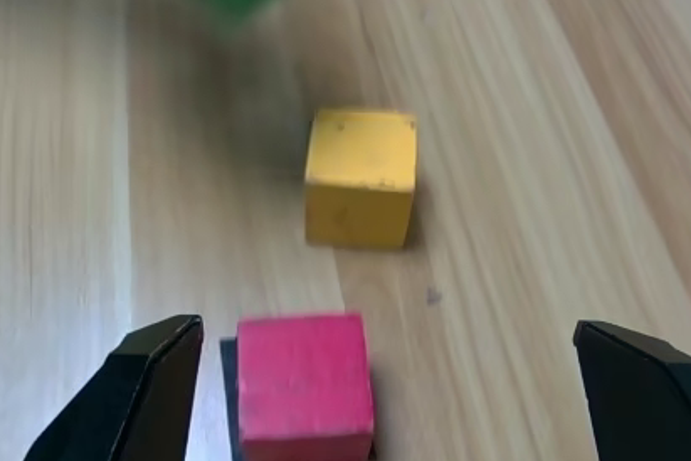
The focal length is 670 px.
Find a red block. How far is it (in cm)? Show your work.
Pixel: (303, 367)
Edges: (239, 396), (370, 390)
Apparent size = √((370 − 239)² + (396 − 390)²) = 131 px
True size ≈ 4.0 cm
Depth = focal length × true size / apparent size = 670 × 4.0 / 131 = 20.5 cm
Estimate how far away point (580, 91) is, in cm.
30.8
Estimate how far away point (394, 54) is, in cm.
31.7
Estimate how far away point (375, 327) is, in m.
0.248
